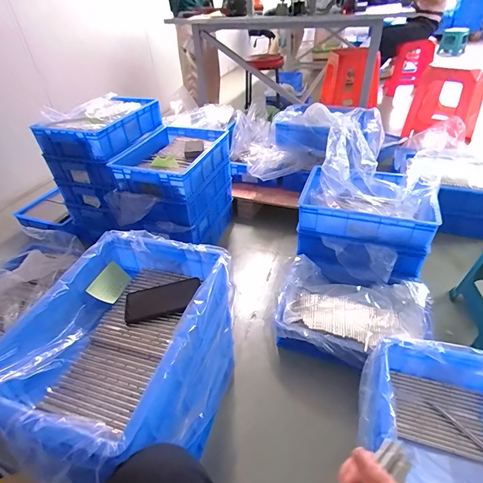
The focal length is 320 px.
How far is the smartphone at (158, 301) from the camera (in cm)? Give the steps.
Opposite edges: (125, 307), (197, 289)
Actual size across the line of sight ~ 16.2 cm
Apparent size = sqrt((197 - 125)**2 + (307 - 289)**2) = 74 px
Depth = focal length * actual size / apparent size = 320 * 16.2 / 74 = 70.1 cm
